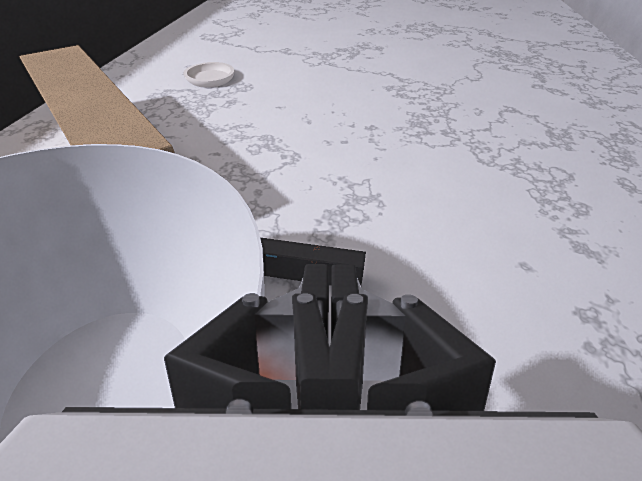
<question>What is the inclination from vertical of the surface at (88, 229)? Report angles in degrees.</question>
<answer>28°.</answer>
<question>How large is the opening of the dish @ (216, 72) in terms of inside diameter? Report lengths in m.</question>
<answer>0.059 metres.</answer>
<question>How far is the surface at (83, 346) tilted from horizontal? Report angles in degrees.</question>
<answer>0°.</answer>
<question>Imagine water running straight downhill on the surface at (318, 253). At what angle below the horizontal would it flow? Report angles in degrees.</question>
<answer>0°.</answer>
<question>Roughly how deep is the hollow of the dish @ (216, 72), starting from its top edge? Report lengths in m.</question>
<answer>0.008 metres.</answer>
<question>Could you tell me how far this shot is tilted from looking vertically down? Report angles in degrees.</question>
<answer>43°.</answer>
